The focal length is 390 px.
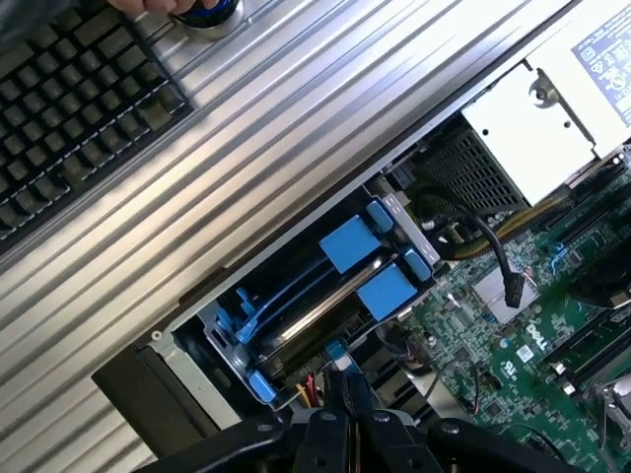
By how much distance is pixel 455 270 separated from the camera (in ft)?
1.11

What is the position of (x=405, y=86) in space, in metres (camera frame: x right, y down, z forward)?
(0.085, -0.144, 0.360)

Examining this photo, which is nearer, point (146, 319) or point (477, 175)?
point (477, 175)

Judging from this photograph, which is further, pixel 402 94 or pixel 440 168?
pixel 402 94

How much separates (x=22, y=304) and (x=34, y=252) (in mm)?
49

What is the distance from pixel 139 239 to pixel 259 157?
5.25 inches

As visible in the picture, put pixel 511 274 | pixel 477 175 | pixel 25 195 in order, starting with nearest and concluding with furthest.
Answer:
pixel 477 175, pixel 511 274, pixel 25 195

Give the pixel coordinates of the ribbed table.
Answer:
(297,129)

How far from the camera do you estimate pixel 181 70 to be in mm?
351

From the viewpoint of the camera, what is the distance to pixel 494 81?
7.59 inches

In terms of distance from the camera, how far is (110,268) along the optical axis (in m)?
0.35

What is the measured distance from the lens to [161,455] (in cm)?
18.8

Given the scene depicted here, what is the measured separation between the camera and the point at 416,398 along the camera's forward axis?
0.875 feet

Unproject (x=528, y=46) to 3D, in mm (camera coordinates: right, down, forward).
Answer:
(106, -97, 191)

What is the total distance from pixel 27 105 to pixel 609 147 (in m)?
0.41

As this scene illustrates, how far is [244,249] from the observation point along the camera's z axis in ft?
1.17

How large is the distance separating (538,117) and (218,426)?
0.22 m

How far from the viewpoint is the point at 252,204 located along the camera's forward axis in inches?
14.02
